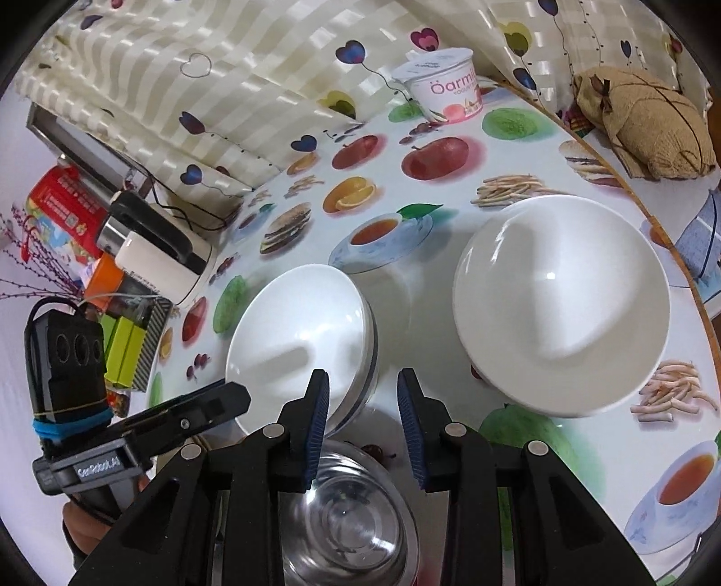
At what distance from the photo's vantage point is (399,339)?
0.660 feet

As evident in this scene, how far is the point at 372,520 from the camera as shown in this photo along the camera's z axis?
0.477 ft

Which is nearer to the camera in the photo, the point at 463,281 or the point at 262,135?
the point at 463,281

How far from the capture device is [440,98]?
26.1 cm

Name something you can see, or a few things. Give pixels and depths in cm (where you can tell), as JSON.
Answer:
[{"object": "burlap pouch", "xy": [649, 121]}, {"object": "red tin", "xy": [62, 203]}, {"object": "steel bowl", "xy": [342, 518], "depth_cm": 15.5}, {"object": "small white bowl", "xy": [302, 333], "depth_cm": 20.0}, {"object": "larger white bowl", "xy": [559, 307], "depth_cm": 14.3}, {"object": "yogurt tub", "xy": [445, 85], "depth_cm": 24.2}]

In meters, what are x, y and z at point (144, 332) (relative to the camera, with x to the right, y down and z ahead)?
(-0.512, 0.062, 0.510)

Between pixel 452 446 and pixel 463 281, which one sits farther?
pixel 463 281

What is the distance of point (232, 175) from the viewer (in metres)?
0.51

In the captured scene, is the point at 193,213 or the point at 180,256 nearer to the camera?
the point at 180,256

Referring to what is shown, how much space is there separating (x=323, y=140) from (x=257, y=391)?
1.537 feet

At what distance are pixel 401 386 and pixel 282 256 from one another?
0.27 m

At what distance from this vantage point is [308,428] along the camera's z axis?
3.24 inches

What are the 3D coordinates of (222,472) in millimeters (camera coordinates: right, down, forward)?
(-40, 48, 63)

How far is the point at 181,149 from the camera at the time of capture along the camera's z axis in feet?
1.37

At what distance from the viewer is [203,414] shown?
12.0 cm

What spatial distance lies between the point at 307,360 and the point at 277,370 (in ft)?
0.08

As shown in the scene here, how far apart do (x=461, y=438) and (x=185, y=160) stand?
24.27 inches

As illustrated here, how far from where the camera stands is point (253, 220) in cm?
46.1
